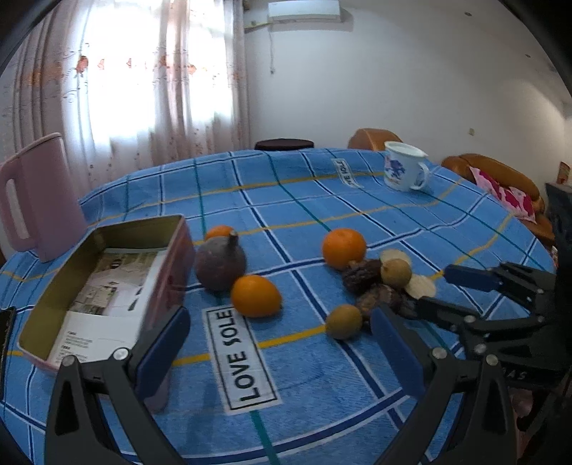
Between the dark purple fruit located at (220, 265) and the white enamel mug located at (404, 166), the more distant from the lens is the white enamel mug.
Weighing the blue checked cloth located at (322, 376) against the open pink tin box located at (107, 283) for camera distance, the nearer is the blue checked cloth.
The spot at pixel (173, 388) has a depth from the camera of 11.6 centimetres.
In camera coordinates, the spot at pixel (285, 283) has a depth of 20.6 centimetres.
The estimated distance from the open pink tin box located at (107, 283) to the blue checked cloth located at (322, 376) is 24.7 centimetres.
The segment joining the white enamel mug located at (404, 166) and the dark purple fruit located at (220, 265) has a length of 42.6 centimetres.
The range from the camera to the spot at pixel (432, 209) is 35.6 centimetres.
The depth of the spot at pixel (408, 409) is 9.4 centimetres.
